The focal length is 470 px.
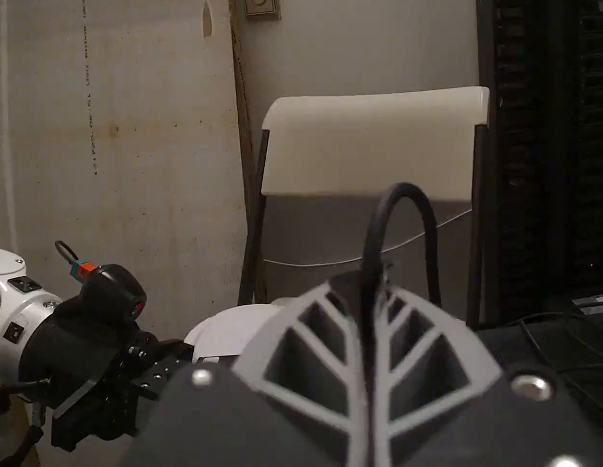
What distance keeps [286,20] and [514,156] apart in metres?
0.648

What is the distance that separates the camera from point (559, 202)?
42.10 inches

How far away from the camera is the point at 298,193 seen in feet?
3.244

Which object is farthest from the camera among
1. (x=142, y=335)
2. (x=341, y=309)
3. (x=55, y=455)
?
(x=55, y=455)

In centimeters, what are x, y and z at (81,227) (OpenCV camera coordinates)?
(-50.6, -0.8, 110.6)

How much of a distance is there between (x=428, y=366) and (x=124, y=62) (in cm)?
112.0

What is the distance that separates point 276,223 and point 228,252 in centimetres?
19.6

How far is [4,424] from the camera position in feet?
4.469

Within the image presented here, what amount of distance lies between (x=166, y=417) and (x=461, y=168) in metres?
0.806

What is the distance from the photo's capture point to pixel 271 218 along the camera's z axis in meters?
1.245

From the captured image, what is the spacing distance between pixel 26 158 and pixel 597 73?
135.6cm

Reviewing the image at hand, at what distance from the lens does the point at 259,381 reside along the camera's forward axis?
3.05 inches

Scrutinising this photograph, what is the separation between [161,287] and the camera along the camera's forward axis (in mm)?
1117

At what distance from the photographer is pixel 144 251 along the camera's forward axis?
1.108 m

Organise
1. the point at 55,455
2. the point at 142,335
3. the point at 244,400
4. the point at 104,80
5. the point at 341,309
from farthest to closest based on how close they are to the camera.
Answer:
the point at 55,455, the point at 104,80, the point at 142,335, the point at 341,309, the point at 244,400

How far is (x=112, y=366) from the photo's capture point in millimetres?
330

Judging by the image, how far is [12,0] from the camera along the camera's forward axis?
1024 mm

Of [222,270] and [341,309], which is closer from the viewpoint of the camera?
[341,309]

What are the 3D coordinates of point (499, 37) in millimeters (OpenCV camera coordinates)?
(438, -432, 951)

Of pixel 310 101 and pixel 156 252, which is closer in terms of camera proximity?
pixel 310 101

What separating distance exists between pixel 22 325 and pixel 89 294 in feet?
0.190

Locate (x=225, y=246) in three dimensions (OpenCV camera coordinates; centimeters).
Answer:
(-17.3, 2.9, 109.2)
